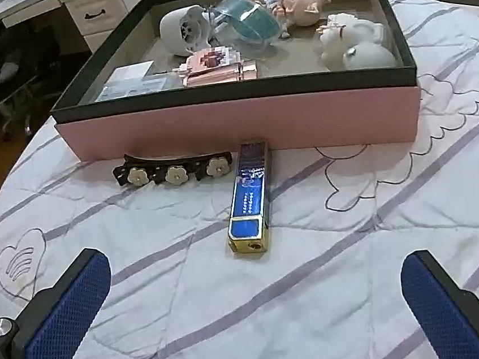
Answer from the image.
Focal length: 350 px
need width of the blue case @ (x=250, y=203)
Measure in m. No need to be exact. about 0.02 meters
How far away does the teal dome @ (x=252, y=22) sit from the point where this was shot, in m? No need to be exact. about 0.30 meters
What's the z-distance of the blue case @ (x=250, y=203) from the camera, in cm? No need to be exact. about 20 centimeters
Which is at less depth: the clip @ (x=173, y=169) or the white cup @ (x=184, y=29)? the clip
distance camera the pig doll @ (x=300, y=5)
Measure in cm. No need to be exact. about 32 centimeters
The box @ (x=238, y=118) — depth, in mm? about 226 millimeters
